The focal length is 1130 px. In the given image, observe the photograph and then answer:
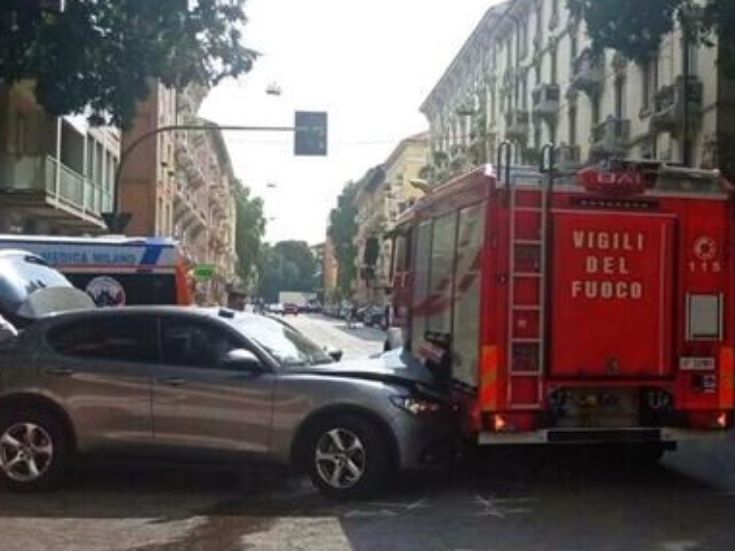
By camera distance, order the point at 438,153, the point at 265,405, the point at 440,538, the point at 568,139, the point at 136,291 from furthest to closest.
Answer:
the point at 438,153 → the point at 568,139 → the point at 136,291 → the point at 265,405 → the point at 440,538

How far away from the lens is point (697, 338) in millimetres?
9621

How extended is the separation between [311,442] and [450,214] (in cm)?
274

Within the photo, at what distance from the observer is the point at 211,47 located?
23616 mm

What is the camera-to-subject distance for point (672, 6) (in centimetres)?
2500

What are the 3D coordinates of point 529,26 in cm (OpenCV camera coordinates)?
(813, -1252, 5673)

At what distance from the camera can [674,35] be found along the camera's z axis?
37355 mm

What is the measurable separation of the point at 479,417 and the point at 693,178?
9.20 feet

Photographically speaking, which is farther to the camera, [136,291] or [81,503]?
[136,291]

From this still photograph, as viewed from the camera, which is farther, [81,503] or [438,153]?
[438,153]

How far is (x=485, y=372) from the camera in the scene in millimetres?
9319

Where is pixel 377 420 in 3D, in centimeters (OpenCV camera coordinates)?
(8, 115, 891)

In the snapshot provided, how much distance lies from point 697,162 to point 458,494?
29.0m

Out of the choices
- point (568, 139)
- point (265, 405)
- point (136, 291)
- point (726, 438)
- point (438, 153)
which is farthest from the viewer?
point (438, 153)

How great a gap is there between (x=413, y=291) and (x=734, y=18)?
51.9 ft

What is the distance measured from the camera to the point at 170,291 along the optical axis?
18615mm

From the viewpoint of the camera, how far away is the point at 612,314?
9533mm

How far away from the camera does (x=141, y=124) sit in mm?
51442

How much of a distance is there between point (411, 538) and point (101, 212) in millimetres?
36125

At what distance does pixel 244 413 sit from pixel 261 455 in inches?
14.3

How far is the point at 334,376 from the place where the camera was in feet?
29.7

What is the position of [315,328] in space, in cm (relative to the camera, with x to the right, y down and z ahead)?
(-275, 281, 5993)

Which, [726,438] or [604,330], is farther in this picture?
[726,438]
